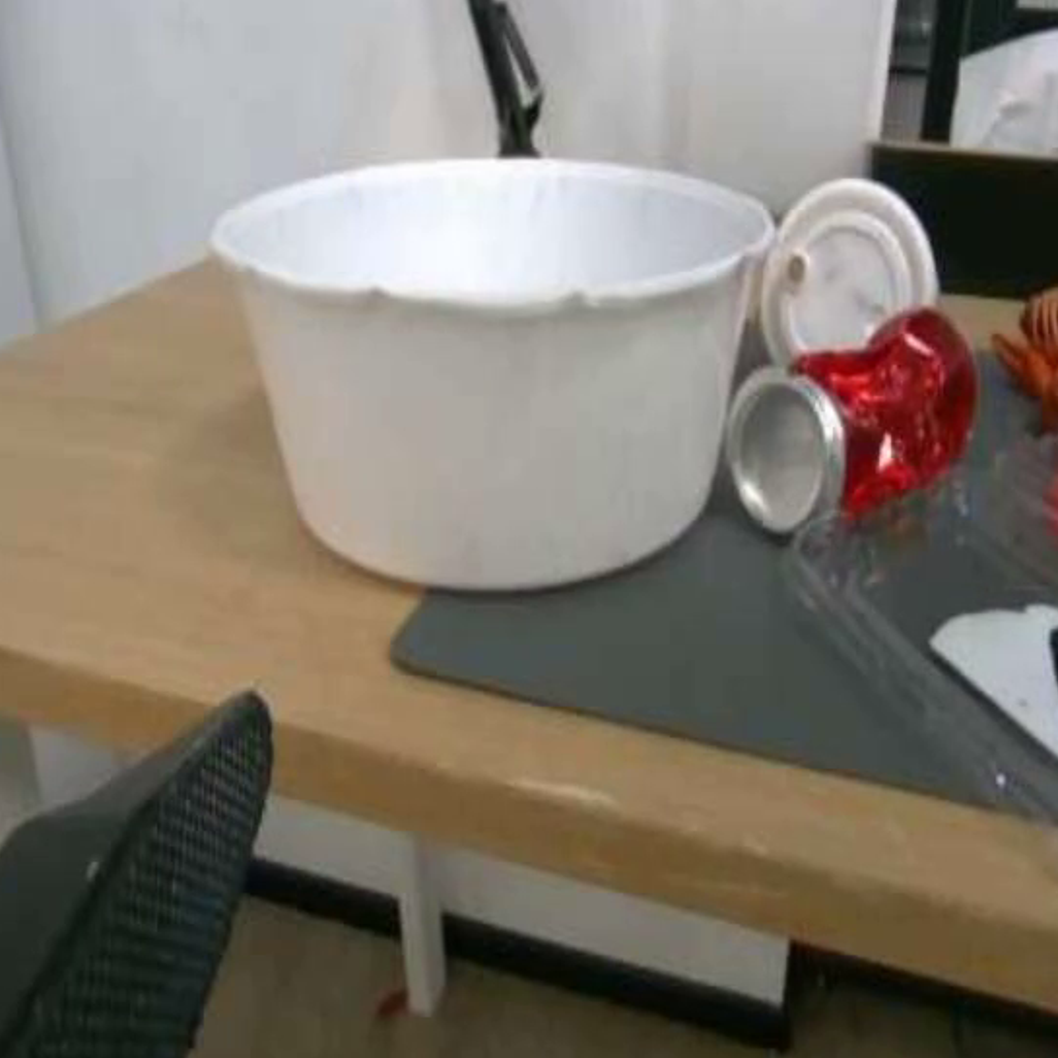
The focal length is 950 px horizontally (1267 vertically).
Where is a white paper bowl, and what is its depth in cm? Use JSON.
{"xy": [499, 365], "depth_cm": 30.6}
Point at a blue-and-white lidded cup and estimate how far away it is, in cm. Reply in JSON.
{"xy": [847, 270], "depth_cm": 47.6}
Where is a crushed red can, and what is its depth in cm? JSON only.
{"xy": [860, 426], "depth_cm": 38.7}
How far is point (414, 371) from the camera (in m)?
0.311
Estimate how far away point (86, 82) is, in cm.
100.4
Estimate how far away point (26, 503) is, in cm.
42.5
